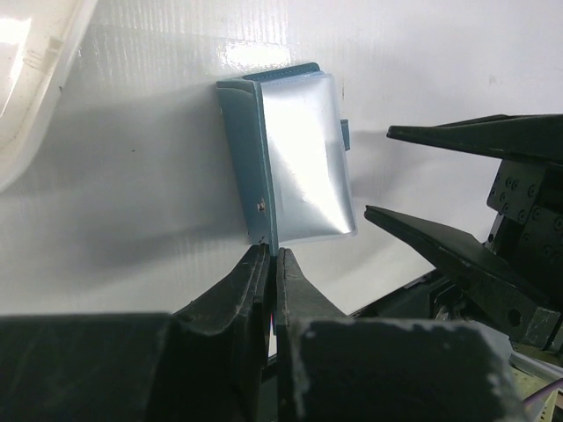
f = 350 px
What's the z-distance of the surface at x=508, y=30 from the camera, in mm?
368 mm
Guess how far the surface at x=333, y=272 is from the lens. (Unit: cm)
28.4 cm
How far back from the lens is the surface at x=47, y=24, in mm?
135 mm
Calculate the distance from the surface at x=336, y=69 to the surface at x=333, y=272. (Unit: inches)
6.1 in
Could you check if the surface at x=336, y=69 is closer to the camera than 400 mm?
Yes
